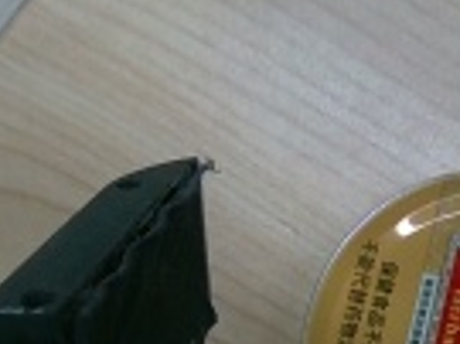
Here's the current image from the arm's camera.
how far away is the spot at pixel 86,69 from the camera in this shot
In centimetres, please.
17.2 cm

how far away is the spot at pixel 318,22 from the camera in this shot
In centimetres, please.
16.4 cm

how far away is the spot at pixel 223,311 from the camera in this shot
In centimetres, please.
15.9 cm

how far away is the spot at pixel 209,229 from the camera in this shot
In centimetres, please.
16.2 cm

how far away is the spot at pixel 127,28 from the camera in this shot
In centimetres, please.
17.2 cm

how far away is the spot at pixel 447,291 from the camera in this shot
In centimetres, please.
12.7 cm

